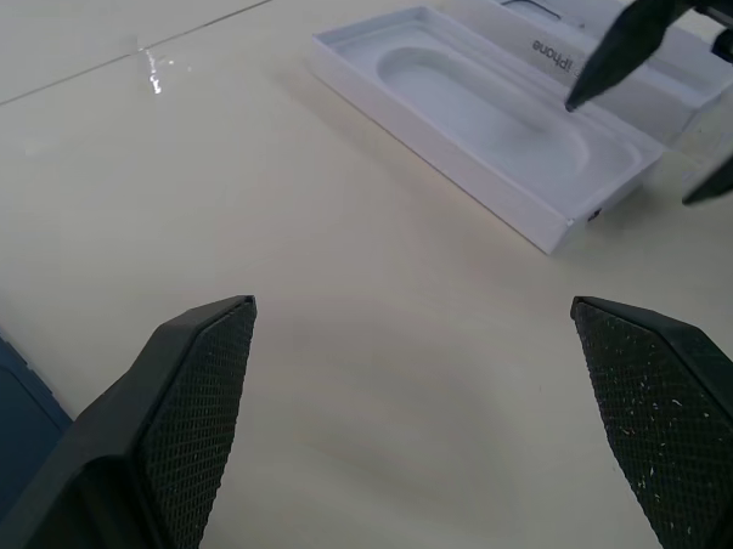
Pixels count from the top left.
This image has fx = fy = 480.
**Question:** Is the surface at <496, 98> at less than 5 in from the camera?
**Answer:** no

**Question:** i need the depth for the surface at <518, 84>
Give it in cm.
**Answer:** 27.9 cm

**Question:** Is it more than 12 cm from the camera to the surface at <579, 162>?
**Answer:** yes

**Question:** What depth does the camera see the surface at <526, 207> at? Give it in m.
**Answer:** 0.204 m

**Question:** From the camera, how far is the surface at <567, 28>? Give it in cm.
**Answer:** 35.0 cm

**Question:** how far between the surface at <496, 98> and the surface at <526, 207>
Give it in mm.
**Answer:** 104 mm

